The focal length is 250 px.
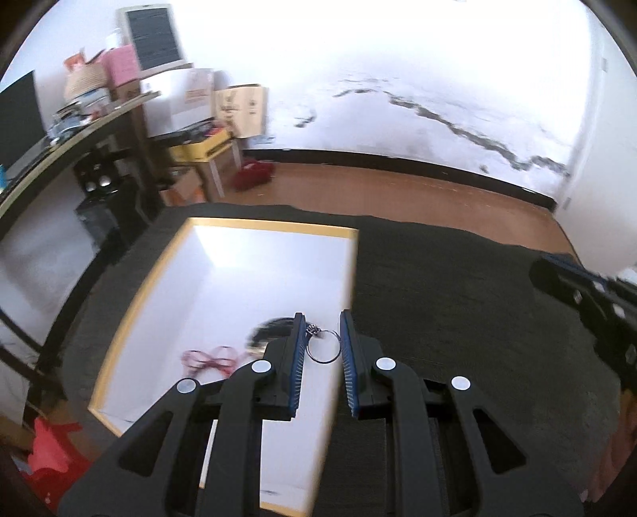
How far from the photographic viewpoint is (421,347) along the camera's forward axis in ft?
0.97

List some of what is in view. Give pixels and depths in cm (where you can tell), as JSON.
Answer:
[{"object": "dark patterned cloth", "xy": [457, 302], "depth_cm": 34.0}, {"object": "red bracelet", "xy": [210, 358]}, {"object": "dark bracelet", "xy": [270, 327]}, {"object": "open yellow box", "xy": [278, 230], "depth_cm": 31.8}, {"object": "silver ring", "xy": [323, 350]}]

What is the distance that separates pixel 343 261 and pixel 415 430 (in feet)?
0.95

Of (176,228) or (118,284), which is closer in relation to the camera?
(118,284)

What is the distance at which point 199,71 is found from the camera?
0.90m

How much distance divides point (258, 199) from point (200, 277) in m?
1.06

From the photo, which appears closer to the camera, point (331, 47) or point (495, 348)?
point (495, 348)

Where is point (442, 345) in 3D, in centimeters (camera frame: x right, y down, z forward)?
(17.1, 12.2, 29.5)

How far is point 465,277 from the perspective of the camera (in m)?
0.37

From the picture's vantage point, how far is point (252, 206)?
1.743ft

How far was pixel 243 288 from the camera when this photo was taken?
1.205 ft

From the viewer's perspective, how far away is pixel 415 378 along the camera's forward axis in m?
0.07

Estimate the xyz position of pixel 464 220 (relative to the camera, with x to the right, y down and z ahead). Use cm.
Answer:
(81.4, -21.3, 119.0)

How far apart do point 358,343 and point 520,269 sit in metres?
0.48

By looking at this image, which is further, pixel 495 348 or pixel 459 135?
pixel 459 135

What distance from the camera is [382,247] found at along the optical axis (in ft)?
1.39

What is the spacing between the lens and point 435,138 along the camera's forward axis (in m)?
1.28

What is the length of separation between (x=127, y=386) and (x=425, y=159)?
170.7 centimetres
